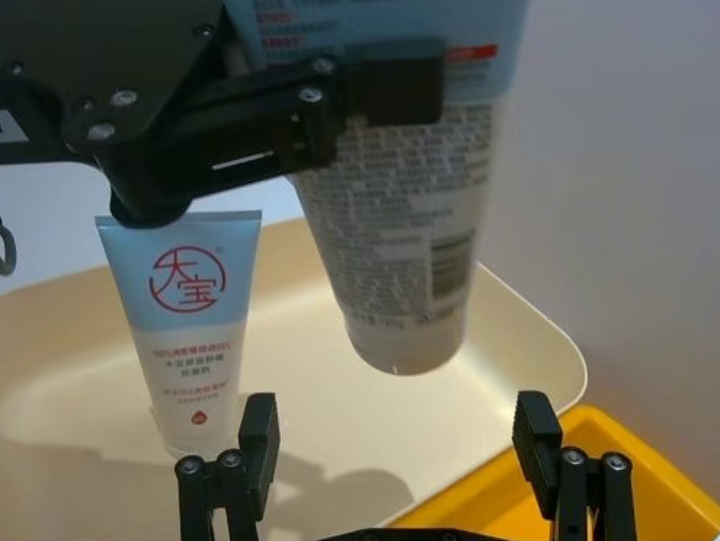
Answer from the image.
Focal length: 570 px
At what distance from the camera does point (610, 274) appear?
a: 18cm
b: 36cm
b

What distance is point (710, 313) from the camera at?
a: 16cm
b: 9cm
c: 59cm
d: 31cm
d

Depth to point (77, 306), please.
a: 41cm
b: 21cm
a

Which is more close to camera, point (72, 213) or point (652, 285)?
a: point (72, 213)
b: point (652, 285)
b

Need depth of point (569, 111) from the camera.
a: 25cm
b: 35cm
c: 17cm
b

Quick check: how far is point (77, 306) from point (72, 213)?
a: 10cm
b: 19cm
b

